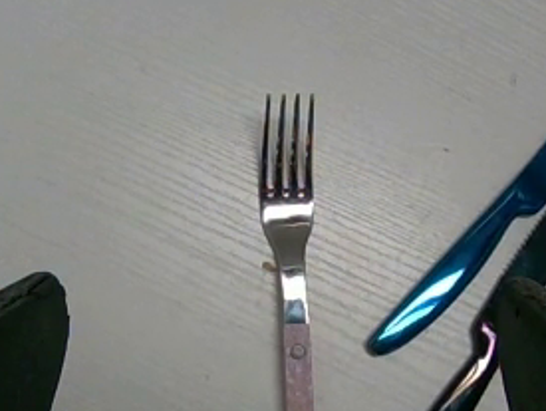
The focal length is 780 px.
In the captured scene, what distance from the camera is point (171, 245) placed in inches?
13.61

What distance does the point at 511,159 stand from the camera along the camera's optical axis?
0.37 meters

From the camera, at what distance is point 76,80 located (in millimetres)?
353

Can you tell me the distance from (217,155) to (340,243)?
0.07m

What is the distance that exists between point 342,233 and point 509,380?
0.22m

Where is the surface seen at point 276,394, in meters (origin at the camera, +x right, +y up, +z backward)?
(0.002, -0.082, -0.340)

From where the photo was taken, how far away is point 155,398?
0.33 meters

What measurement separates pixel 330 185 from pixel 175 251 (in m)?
0.08

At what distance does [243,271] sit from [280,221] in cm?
2.8

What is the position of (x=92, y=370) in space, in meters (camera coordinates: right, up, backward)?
(-0.076, -0.070, -0.333)

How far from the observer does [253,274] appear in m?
0.35

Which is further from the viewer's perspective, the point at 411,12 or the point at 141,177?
the point at 411,12

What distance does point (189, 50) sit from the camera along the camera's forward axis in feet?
1.19

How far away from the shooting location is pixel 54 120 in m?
0.35

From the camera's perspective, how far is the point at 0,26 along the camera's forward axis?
0.35 metres

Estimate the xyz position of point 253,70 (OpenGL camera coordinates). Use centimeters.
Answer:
(-0.9, 6.3, -36.4)

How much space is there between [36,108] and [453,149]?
0.19m

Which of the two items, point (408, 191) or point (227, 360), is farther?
point (408, 191)

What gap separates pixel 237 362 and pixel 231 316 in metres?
0.02

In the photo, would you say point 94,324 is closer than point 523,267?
Yes

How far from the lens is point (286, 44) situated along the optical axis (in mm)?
368
